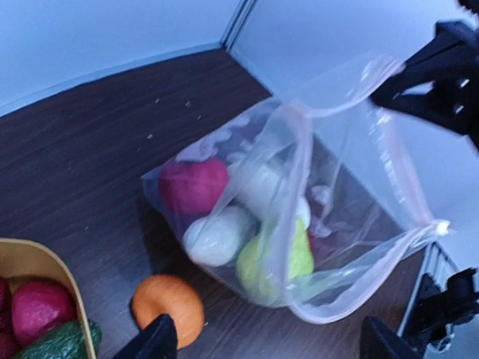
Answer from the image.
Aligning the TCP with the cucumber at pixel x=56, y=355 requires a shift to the left.
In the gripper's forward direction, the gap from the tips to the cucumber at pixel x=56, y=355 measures 29 millimeters.
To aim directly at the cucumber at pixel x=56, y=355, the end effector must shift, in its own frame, down.
